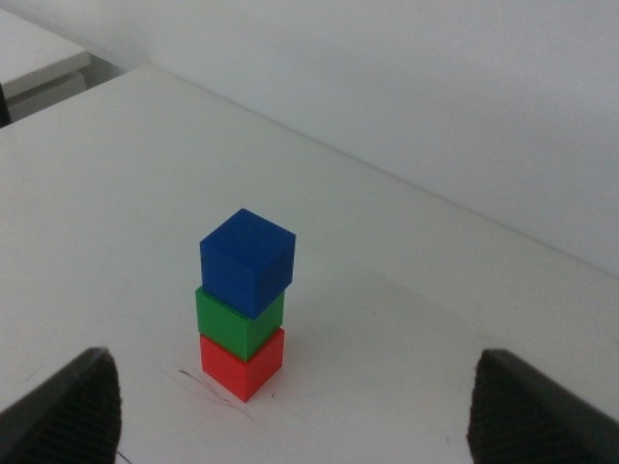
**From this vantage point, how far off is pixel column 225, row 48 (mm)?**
787

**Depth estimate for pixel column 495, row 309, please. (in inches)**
23.3

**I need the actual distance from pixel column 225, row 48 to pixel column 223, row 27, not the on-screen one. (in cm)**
2.8

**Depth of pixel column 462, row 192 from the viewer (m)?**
0.688

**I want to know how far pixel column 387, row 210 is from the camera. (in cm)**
68.4

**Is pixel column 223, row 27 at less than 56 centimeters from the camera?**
Nope.

